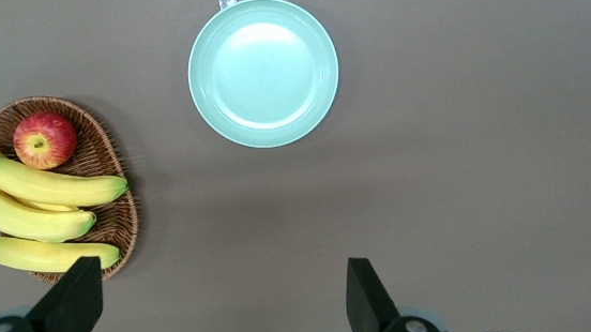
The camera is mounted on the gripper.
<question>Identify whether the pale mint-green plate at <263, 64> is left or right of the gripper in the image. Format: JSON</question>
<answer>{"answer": "right"}</answer>
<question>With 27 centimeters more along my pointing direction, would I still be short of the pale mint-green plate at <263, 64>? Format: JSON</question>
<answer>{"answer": true}</answer>
